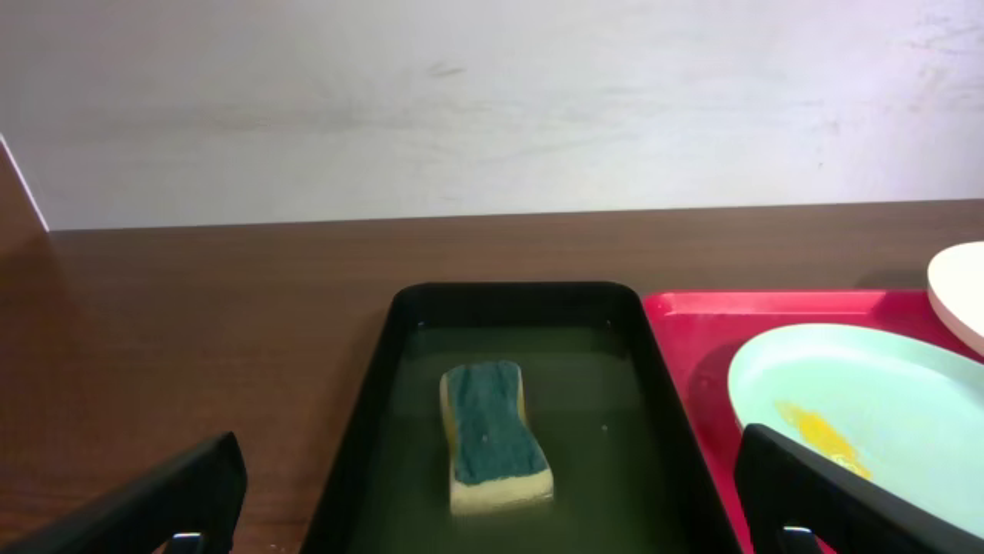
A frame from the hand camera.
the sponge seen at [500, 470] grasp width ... 4.8 centimeters
